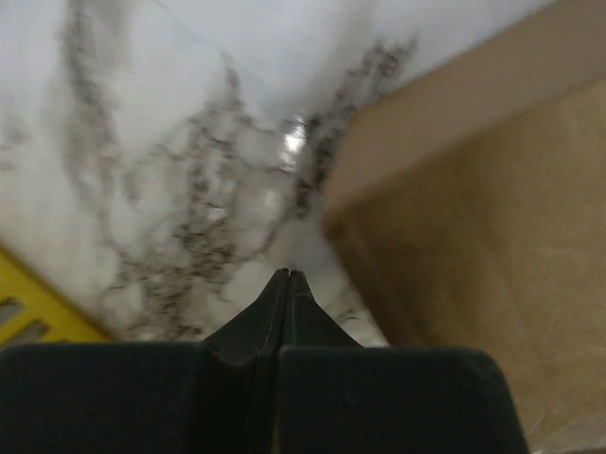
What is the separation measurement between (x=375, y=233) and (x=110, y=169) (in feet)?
0.421

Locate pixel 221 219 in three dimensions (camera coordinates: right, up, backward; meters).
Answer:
(-0.034, 0.005, -0.150)

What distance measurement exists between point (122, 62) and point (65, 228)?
0.083 meters

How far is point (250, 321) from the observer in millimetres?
91

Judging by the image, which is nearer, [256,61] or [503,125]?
[503,125]

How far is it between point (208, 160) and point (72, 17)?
0.206 ft

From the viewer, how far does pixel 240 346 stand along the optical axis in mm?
74

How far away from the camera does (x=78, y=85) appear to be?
0.133 meters

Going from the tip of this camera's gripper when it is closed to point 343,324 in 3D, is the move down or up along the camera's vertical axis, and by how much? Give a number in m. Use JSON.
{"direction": "down", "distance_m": 0.023}

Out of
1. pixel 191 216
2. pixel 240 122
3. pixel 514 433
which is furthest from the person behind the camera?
pixel 191 216

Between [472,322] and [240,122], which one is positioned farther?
[240,122]

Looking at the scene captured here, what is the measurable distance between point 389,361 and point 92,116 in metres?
0.147

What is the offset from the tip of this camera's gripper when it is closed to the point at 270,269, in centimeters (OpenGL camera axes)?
(-0.9, 0.3, -0.9)

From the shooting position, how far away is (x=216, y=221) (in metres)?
0.151

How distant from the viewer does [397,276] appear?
6.1 cm

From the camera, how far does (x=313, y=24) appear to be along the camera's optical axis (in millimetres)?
111

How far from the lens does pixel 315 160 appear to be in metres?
0.131

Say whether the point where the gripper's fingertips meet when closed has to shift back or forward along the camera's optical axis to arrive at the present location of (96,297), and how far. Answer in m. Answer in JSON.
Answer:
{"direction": "forward", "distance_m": 0.036}

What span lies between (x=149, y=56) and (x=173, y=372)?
0.404 feet

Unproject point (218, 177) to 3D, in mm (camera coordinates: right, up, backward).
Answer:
(-33, 21, -141)

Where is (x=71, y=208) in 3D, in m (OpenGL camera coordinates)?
(-0.102, 0.010, -0.160)

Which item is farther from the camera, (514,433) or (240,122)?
(240,122)

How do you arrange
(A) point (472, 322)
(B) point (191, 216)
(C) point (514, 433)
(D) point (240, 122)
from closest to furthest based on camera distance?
(C) point (514, 433) → (A) point (472, 322) → (D) point (240, 122) → (B) point (191, 216)

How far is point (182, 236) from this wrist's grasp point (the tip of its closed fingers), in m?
0.050

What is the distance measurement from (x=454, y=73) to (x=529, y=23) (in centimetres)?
2.9

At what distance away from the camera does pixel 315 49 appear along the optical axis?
0.374 feet

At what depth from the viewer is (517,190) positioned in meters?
0.050
